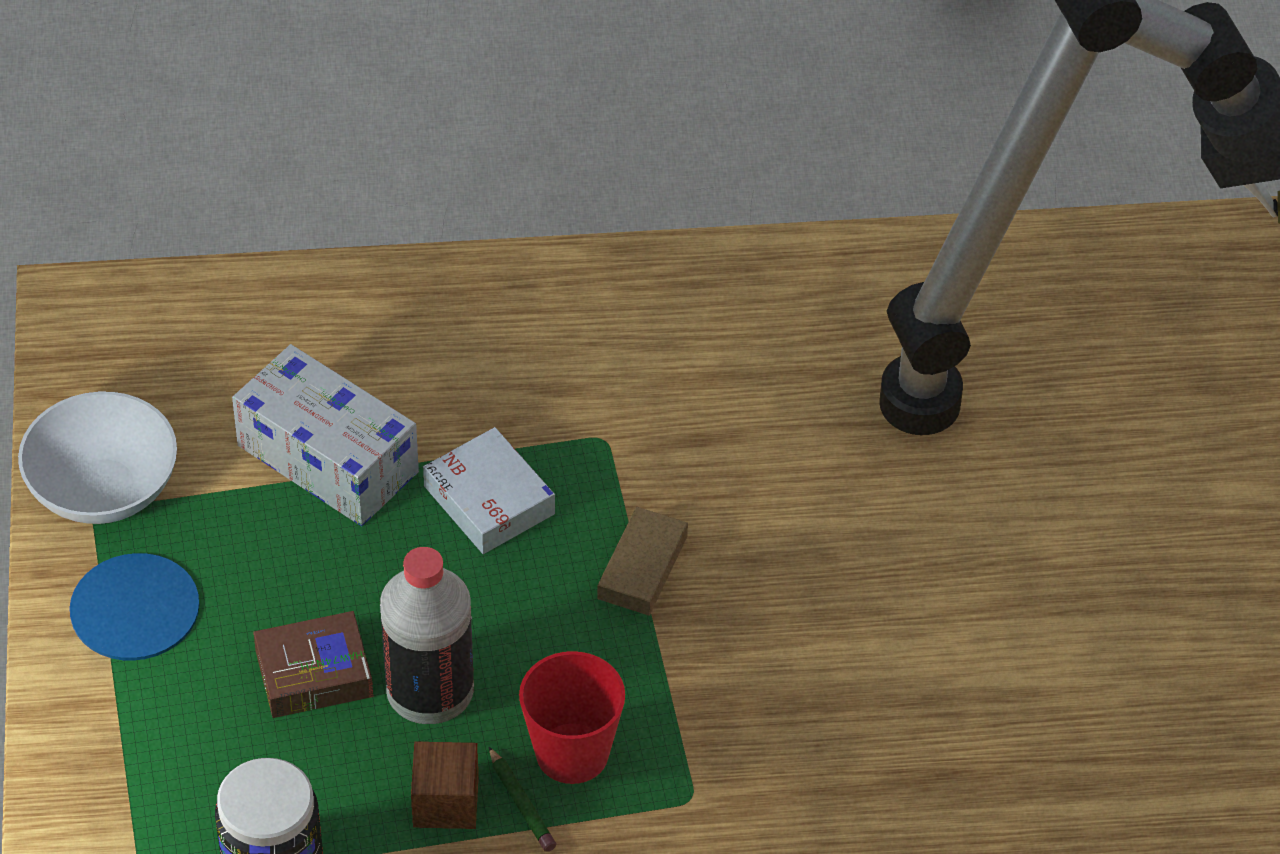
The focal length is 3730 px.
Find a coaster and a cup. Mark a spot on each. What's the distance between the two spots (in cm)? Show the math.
Coaster: pixel (134, 606), depth ≈ 302.2 cm
Cup: pixel (572, 714), depth ≈ 294.9 cm
Offset in the image plane ≈ 36.5 cm
Depth offset = 302.2 − 294.9 = 7.3 cm
Total distance = √(offset in the image plane² + depth offset²) = √(36.5² + 7.3²) = 37.2 cm
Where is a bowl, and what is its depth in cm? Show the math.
Location: (98, 456)
Edges: (18, 458), (175, 458)
Span in the image = 175 − 18 = 157 px
Actual span ≈ 12.8 cm
Depth = focal length × actual span ÷ span in the image = 3730 × 12.8 ÷ 157 = 304.1 cm
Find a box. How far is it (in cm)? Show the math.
Location: (489, 490)
Edges: (454, 449), (524, 530)
Span in the image = √((524 − 454)² + (530 − 449)²) = 107 px
Actual span ≈ 9.2 cm
Depth = focal length × actual span ÷ span in the image = 3730 × 9.2 ÷ 107 = 320.7 cm
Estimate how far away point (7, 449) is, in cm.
398.9
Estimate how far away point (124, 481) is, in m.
3.102
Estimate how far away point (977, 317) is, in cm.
323.1
